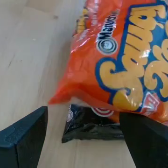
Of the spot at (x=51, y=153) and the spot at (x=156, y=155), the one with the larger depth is the spot at (x=51, y=153).
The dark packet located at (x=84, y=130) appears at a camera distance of 128 mm.
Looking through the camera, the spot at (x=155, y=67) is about 96 mm away.
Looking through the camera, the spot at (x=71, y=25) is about 212 mm away.
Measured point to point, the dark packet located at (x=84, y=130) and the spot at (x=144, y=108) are 58 mm apart.
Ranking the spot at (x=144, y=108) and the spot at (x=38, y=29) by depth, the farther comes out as the spot at (x=38, y=29).
